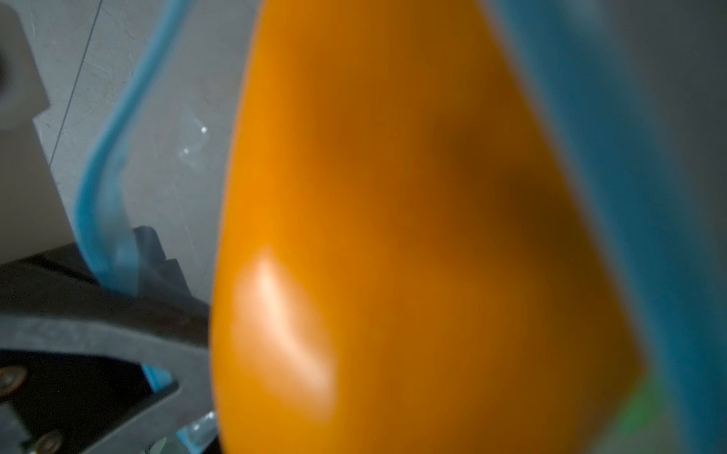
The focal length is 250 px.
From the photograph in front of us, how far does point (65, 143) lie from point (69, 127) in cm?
2.3

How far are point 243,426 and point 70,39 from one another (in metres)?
0.486

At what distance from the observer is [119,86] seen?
0.352 meters

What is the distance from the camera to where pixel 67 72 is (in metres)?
0.325

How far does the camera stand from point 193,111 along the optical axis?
15.77 inches

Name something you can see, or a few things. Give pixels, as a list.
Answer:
- mango (392, 235)

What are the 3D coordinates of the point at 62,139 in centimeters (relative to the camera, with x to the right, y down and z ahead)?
(-39.9, -11.4, 35.1)

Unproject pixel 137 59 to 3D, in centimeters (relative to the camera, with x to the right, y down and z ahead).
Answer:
(-29.3, -21.5, 34.8)

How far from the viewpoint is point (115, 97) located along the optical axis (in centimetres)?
35.6

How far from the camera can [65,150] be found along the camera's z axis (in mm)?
357

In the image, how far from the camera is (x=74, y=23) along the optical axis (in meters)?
0.309

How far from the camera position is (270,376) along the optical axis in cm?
5.5

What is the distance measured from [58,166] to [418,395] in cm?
54.3

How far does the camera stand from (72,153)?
362 millimetres
